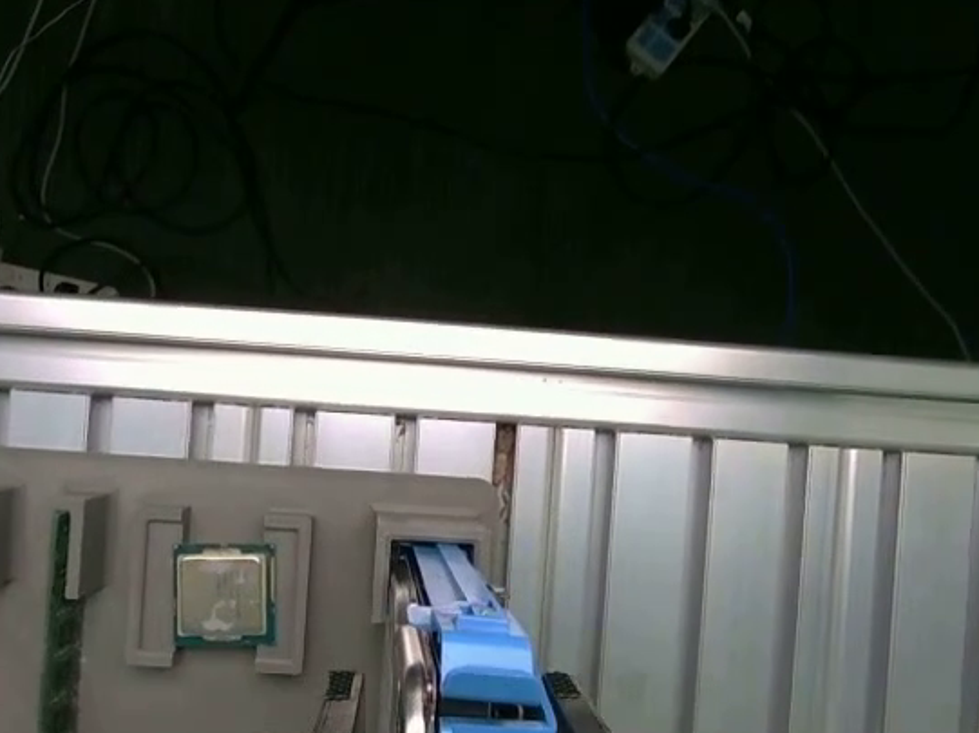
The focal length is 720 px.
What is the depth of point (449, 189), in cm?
112.4
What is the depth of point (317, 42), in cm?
111.4
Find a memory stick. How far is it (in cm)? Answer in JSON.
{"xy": [58, 650], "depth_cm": 25.2}
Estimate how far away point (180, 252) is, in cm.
111.2
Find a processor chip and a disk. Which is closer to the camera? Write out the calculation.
Processor chip: at (223, 596), depth ~ 26.0 cm
Disk: at (480, 657), depth ~ 12.8 cm
Comparison: 12.8 < 26.0
Closer to the camera: disk
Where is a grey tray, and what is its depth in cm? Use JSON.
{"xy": [67, 495], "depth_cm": 25.0}
